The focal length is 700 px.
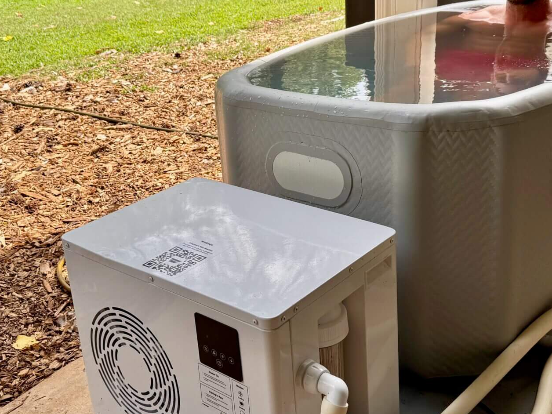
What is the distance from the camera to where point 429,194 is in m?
1.31

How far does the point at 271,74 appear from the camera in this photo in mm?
1719

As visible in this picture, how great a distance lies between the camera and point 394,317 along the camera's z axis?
49.2 inches

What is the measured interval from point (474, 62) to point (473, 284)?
0.87 meters

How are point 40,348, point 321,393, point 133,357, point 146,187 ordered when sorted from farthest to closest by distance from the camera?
1. point 146,187
2. point 40,348
3. point 133,357
4. point 321,393

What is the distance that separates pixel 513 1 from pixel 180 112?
208 centimetres

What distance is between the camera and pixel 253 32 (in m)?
5.70

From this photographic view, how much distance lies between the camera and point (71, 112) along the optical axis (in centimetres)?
374

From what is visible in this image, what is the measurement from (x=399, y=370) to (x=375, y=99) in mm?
607

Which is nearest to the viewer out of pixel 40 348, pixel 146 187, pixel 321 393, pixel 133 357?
pixel 321 393

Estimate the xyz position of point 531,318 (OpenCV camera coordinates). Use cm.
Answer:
(55, 24, 151)

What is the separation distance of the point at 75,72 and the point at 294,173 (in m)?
3.46

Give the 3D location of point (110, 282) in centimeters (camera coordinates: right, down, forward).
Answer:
(-28, 13, 120)

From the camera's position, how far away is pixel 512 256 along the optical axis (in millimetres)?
1371

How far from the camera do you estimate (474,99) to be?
1598 mm

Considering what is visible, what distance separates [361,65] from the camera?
1.94 meters

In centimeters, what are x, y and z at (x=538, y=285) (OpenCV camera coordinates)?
(56, 17, 149)

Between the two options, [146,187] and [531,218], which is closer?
[531,218]

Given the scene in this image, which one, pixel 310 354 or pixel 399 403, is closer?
pixel 310 354

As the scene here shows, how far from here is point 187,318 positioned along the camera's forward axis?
3.57 feet

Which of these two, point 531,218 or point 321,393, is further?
point 531,218

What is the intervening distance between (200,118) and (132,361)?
2575 millimetres

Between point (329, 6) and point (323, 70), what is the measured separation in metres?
5.27
